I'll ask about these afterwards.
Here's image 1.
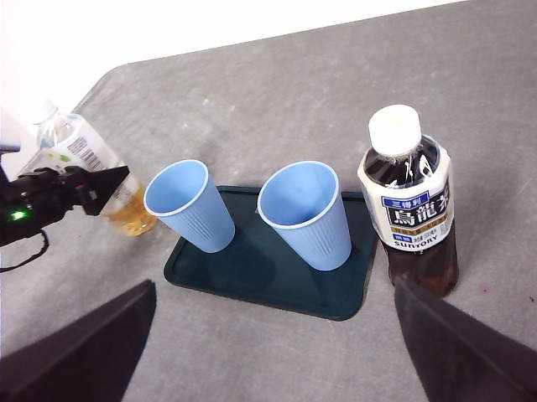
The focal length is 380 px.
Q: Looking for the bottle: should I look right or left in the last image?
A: Right.
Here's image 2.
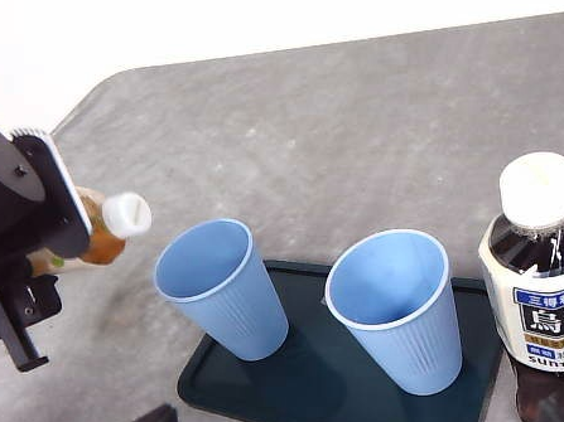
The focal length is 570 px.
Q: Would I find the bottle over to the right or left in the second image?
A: Right.
